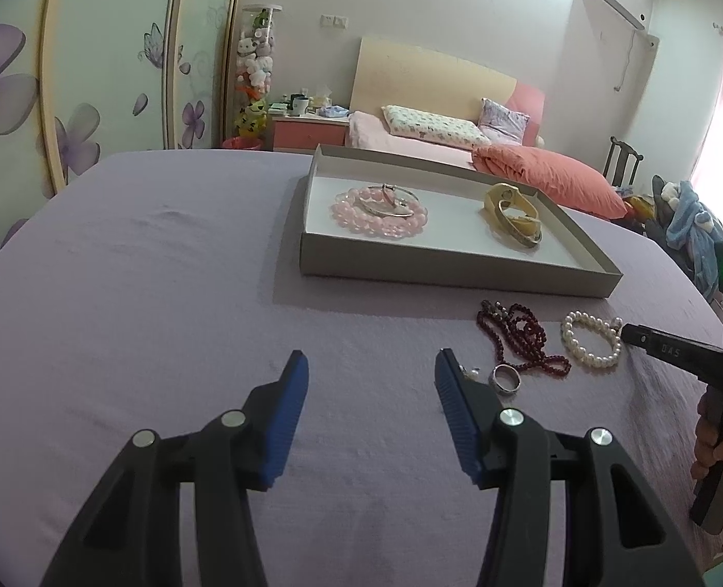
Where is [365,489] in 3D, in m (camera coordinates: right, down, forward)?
(0.001, 0.091, 0.127)

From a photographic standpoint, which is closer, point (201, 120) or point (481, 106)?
point (201, 120)

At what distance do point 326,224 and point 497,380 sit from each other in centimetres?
19.1

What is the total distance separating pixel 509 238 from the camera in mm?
326

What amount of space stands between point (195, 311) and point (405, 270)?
148mm

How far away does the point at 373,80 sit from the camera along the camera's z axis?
5.771 feet

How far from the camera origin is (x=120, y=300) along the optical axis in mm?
177

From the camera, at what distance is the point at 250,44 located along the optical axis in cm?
138.7

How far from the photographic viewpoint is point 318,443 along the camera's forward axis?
0.142m

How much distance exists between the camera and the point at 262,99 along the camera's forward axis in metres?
1.696

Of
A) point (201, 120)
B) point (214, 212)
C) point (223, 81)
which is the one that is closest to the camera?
point (214, 212)

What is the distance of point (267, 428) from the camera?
76 mm

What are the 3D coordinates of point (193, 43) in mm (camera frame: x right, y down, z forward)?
(-860, -1228, 1040)

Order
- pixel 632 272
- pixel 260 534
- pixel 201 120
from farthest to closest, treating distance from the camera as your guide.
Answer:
pixel 201 120
pixel 632 272
pixel 260 534

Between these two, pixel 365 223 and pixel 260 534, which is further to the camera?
pixel 365 223

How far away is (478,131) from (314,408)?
214.0 centimetres

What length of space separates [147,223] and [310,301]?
0.183 m

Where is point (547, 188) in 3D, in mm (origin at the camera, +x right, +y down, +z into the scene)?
(761, -426, 1092)

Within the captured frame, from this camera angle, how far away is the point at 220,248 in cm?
23.4

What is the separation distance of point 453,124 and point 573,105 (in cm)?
133.7

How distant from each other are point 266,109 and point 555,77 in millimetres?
2252

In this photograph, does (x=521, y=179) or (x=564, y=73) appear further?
(x=564, y=73)

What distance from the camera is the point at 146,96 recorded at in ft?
2.849
